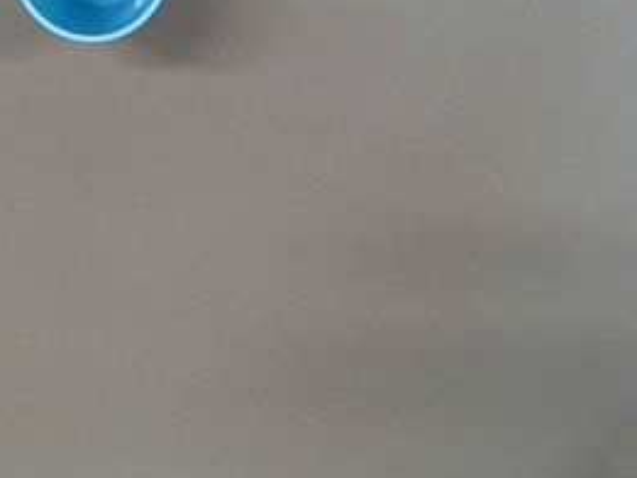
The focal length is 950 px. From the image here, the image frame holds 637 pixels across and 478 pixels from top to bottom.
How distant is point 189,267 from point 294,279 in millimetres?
69

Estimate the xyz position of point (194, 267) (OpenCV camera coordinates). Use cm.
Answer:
(-8.1, 1.8, 61.1)

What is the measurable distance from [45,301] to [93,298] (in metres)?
0.032

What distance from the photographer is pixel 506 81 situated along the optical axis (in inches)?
24.01

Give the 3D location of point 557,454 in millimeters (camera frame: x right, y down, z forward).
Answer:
(162, 148, 685)

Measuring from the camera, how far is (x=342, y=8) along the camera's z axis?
0.582 m

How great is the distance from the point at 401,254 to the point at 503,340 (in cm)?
9.3

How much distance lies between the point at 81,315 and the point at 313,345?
6.07 inches

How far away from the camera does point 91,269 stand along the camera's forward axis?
0.601 meters

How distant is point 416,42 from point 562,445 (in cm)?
29.8

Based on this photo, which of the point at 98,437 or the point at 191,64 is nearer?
the point at 191,64

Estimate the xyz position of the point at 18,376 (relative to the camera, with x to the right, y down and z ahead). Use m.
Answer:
(-0.199, 0.092, 0.613)

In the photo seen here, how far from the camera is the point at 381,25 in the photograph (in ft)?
1.930

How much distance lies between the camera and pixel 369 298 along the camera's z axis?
634 mm

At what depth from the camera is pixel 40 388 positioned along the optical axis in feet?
2.024

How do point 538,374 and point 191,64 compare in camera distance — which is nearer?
point 191,64

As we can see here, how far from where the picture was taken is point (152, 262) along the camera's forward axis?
606 millimetres

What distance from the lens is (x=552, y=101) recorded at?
618 mm

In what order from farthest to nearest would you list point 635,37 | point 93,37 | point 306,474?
point 306,474
point 635,37
point 93,37

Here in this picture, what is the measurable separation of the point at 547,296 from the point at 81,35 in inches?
14.06

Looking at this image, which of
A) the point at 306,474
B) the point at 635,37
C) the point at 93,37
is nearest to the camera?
the point at 93,37

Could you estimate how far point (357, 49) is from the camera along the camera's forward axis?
590 millimetres
